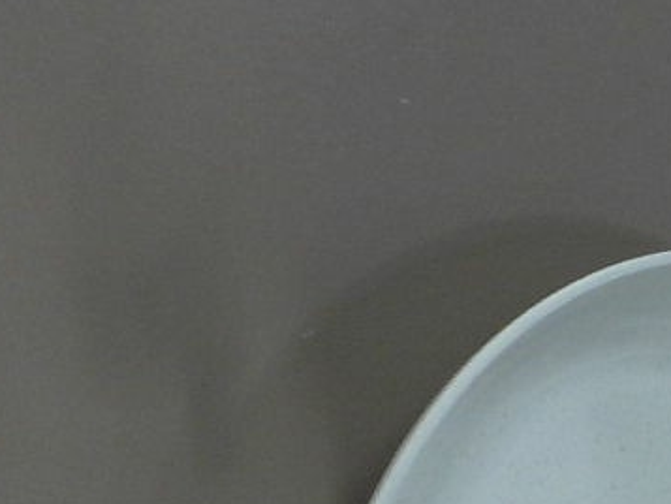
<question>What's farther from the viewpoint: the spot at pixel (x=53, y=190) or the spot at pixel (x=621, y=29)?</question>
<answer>The spot at pixel (x=621, y=29) is more distant.</answer>
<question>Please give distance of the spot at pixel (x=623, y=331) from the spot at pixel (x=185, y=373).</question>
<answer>Approximately 10.7 cm.</answer>
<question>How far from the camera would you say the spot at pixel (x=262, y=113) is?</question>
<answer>Somewhere near 20.0 cm.</answer>
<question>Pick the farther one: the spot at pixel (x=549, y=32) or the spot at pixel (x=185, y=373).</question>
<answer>Probably the spot at pixel (x=549, y=32).</answer>
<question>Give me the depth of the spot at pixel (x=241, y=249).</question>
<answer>19.8 cm.</answer>
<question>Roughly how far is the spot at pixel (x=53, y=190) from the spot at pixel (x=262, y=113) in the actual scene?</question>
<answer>About 4.9 cm apart.</answer>
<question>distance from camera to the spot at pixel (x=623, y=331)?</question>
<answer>The camera is 21.9 cm from the spot at pixel (x=623, y=331).</answer>
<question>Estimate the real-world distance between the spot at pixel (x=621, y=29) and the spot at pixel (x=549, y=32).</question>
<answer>Straight line: 2.3 cm.</answer>
